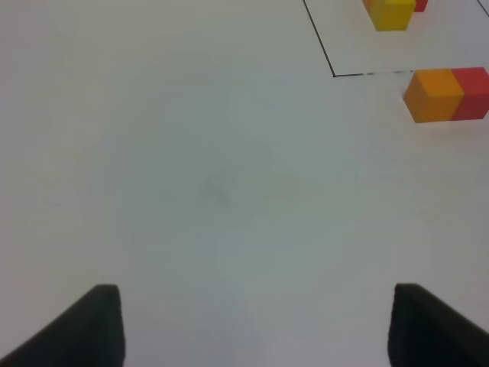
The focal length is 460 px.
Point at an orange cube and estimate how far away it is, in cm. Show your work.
Location: (433, 95)
Endpoints: (404, 97), (464, 93)
Size in the image = √((464 - 404)² + (97 - 93)²) = 60 px
Physical size ≈ 6.2 cm
Depth = focal length · physical size / size in the image = 460 · 6.2 / 60 = 47.5 cm
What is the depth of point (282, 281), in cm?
38.5
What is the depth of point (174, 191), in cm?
43.6
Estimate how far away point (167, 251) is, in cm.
39.8
